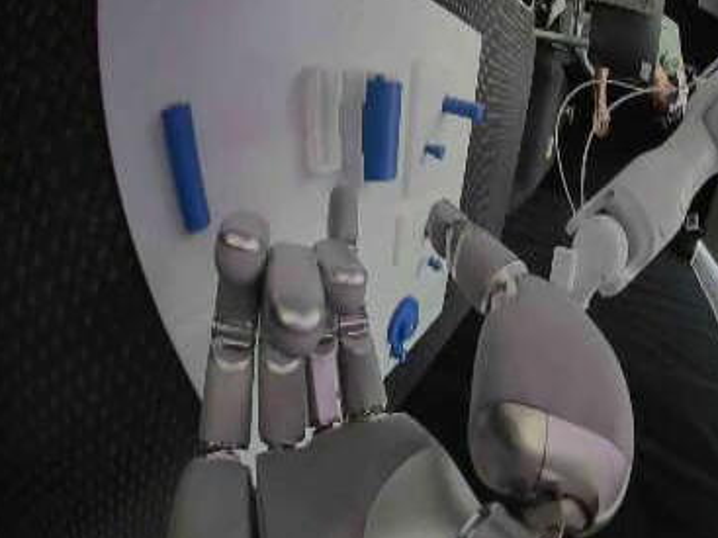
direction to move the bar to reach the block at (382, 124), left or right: right
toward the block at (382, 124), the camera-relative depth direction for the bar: farther
